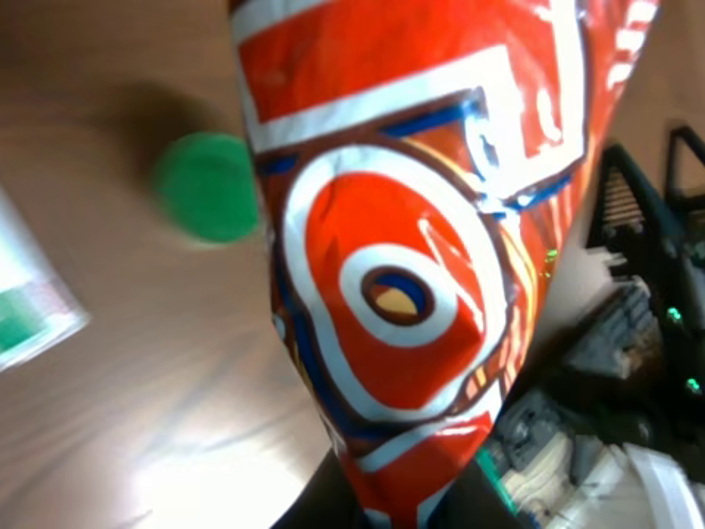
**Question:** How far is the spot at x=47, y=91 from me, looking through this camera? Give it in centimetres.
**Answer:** Maybe 32.6 cm.

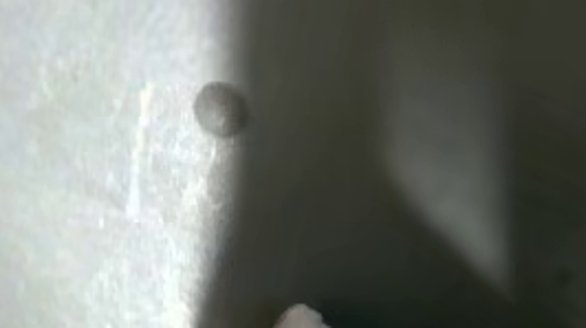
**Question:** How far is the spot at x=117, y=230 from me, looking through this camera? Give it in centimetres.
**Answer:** Maybe 9.7 cm.

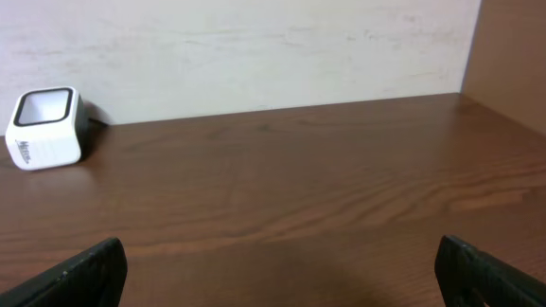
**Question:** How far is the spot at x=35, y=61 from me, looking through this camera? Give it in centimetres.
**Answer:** Maybe 50.2 cm.

